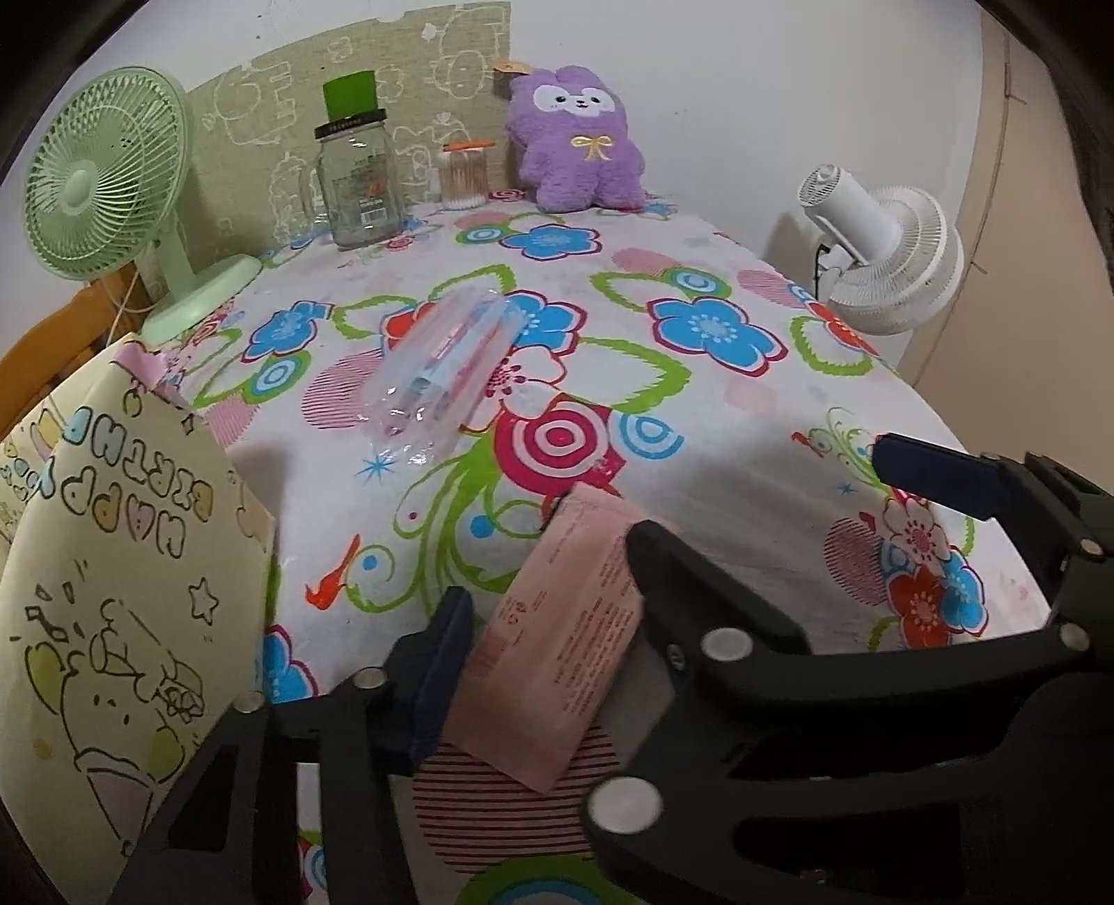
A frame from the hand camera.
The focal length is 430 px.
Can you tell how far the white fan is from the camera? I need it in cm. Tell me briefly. The camera is 43 centimetres from the white fan.
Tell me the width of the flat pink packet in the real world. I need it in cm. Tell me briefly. Approximately 4 centimetres.
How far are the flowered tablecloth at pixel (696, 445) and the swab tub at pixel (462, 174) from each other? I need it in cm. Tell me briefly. Somewhere around 41 centimetres.
